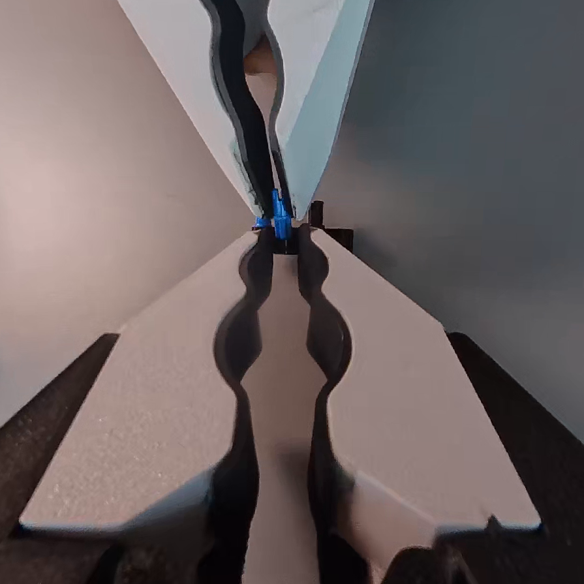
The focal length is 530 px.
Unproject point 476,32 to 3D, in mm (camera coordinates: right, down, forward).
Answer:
(61, -87, 174)

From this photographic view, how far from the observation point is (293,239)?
14.1cm

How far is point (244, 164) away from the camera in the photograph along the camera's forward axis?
0.427 ft

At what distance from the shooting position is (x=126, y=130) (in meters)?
0.20

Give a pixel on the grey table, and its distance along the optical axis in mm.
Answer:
(574, 130), 159 mm

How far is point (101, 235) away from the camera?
18.7 cm

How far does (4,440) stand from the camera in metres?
0.07

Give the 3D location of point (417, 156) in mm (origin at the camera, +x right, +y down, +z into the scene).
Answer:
(40, -44, 169)

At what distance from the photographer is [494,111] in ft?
0.55

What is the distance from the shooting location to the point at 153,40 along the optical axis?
4.79 inches

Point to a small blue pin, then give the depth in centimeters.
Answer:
(277, 208), 13.9 centimeters

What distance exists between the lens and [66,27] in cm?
21.5
